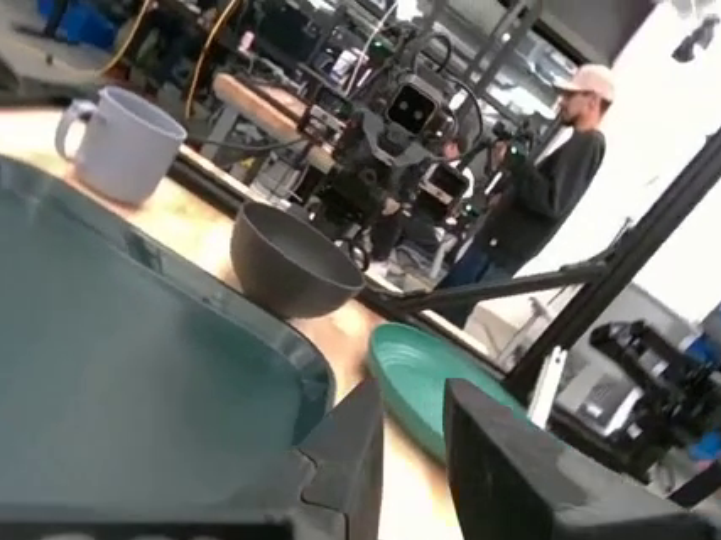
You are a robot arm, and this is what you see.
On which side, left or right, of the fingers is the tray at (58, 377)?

left

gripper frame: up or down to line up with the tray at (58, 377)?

down

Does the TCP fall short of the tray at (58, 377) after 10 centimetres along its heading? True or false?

true

